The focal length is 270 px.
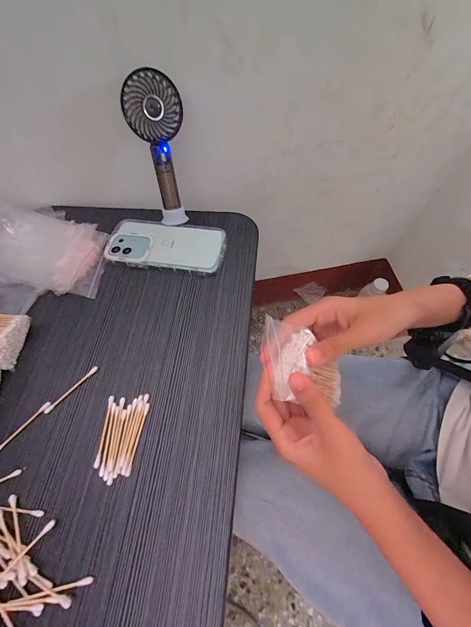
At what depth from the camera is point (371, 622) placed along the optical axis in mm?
258

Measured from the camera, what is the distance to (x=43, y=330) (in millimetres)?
348

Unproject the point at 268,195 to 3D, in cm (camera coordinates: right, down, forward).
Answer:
(6.2, -22.1, 50.2)

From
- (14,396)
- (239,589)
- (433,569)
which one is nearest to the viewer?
(433,569)

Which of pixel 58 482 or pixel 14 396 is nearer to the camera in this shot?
pixel 58 482

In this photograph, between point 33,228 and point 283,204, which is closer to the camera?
point 33,228

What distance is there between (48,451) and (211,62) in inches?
18.55

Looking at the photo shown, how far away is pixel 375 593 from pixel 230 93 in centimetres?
57.7

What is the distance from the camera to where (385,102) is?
0.391m

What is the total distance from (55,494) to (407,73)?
2.120 feet

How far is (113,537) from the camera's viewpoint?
0.247 metres

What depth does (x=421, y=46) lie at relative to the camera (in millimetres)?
326

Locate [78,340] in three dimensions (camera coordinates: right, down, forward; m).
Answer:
(-0.197, 0.034, 0.338)

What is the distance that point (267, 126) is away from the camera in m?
0.389

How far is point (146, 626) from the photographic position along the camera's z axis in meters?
0.219

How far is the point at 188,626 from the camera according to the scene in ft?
0.710

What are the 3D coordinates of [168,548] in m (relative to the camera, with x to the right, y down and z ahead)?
(-0.060, 0.211, 0.241)

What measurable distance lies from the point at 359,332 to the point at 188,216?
0.302 metres

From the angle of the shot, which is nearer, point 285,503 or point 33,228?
point 285,503

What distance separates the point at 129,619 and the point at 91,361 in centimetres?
23.6

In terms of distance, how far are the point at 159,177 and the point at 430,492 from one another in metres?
0.497

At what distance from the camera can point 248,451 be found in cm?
31.3

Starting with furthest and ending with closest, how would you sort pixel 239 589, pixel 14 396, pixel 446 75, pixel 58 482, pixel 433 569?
pixel 239 589 → pixel 446 75 → pixel 14 396 → pixel 58 482 → pixel 433 569
